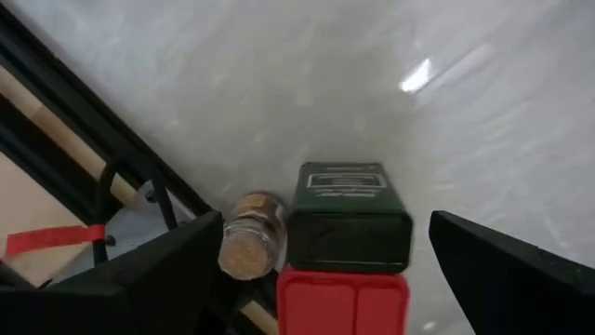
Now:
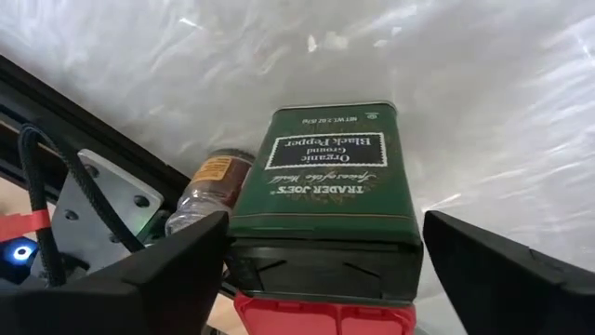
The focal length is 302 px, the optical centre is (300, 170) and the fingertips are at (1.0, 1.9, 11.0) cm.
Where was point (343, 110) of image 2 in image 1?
[351, 164]
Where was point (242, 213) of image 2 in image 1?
[301, 203]
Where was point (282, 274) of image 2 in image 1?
[326, 241]
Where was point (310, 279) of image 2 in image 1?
[344, 246]
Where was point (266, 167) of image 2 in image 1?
[308, 186]
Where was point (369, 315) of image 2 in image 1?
[379, 285]
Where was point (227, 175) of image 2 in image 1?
[265, 204]
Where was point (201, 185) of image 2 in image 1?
[246, 209]
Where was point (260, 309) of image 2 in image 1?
[300, 283]
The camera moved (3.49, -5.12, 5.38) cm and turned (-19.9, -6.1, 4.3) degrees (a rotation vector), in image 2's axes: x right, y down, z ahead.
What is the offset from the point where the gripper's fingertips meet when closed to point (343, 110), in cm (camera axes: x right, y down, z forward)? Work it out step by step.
Same point in image 1: (351, 164)
Lens distortion: small
Without the rotation = (351, 164) rotated by (19.9, 6.1, -4.3) degrees = (385, 47)
Parallax in y = 47 − 110 = -63 px
Pixels from centre = 47 − 170 = -123 px
Depth = (focal length × move down − pixels from centre × move ahead) ÷ parallax = (302 × (-5.12) − (-123) × 5.38) ÷ (-63) = (-1546.24 − (-661.74)) ÷ (-63) = -884.5 ÷ (-63) = 14.0 cm
Right of the camera = (x − centre x) × depth ÷ focal length = (343 − 300) × 14.0 ÷ 302 = 2.0 cm
Down from the camera = (y − centre y) × depth ÷ focal length = (110 − 170) × 14.0 ÷ 302 = -2.8 cm
From the fingertips = (right, down, depth) − fingertips = (2.0, -2.8, 14.0) − (1.0, 1.9, 11.0) = (1.0, -4.7, 3.0) cm
Between the fingers? no
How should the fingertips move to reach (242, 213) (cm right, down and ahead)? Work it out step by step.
Same point in image 1: (301, 203)
Lens distortion: small
Without the rotation = (301, 203) rotated by (19.9, 6.1, -4.3) degrees = (332, 95)
Parallax in y = 95 − 213 = -118 px
Pixels from centre = 95 − 170 = -75 px
Depth = (focal length × move down − pixels from centre × move ahead) ÷ parallax = (302 × (-5.12) − (-75) × 5.38) ÷ (-118) = (-1546.24 − (-403.5)) ÷ (-118) = -1142.74 ÷ (-118) = 9.7 cm
Right of the camera = (x − centre x) × depth ÷ focal length = (242 − 300) × 9.7 ÷ 302 = -1.9 cm
Down from the camera = (y − centre y) × depth ÷ focal length = (213 − 170) × 9.7 ÷ 302 = 1.4 cm
From the fingertips = (right, down, depth) − fingertips = (-1.9, 1.4, 9.7) − (1.0, 1.9, 11.0) = (-2.9, -0.5, -1.3) cm
Between the fingers? maybe
